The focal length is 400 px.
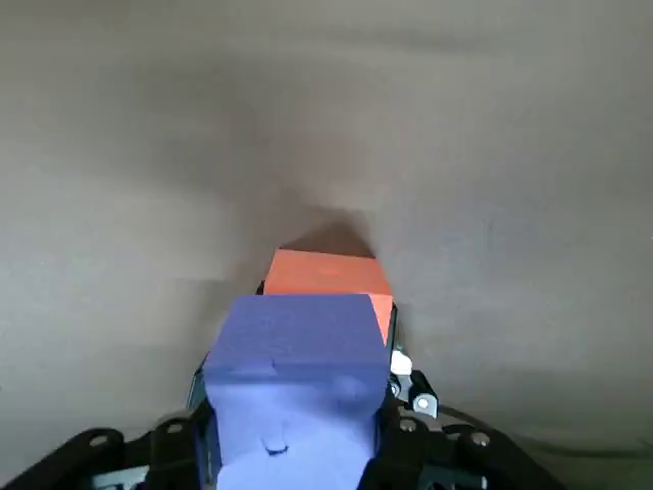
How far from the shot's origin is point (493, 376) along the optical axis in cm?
26.8

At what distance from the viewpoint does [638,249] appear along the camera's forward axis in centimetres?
24.5

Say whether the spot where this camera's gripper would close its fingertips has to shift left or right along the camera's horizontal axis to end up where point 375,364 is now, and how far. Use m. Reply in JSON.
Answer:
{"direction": "right", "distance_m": 0.023}

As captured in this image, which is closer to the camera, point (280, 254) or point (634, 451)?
point (280, 254)

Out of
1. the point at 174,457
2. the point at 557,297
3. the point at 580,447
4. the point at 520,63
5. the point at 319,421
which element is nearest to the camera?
the point at 174,457

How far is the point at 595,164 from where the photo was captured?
230mm

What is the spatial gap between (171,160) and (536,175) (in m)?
0.214

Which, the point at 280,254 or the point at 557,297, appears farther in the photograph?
the point at 557,297

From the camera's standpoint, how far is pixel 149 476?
8.5 cm

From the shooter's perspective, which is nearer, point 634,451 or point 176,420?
point 176,420

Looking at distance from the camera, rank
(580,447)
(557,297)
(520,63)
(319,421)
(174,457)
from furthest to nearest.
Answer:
1. (580,447)
2. (557,297)
3. (520,63)
4. (319,421)
5. (174,457)

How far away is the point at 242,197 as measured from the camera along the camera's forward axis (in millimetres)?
234

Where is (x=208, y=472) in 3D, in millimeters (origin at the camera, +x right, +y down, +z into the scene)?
(-36, 69, 119)

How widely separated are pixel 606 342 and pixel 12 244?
0.386 metres

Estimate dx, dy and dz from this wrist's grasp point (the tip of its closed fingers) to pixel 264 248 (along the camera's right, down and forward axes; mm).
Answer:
(-30, -54, 87)

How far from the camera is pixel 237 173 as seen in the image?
231 mm

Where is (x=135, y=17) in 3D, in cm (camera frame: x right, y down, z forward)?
(-10.2, -12.2, 20.8)

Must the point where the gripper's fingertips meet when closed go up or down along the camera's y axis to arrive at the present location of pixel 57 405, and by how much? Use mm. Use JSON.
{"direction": "down", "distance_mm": 56}

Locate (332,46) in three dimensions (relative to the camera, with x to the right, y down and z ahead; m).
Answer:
(0.002, -0.108, 0.212)

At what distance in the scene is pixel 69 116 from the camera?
8.71 inches

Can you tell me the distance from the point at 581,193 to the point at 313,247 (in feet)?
0.538

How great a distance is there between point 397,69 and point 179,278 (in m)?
0.179

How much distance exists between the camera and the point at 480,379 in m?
0.269

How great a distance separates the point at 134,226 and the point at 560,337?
0.283m

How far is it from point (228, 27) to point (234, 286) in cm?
14.8

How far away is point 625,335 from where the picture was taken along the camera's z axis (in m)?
0.261

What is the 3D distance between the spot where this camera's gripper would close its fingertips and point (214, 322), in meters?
0.120
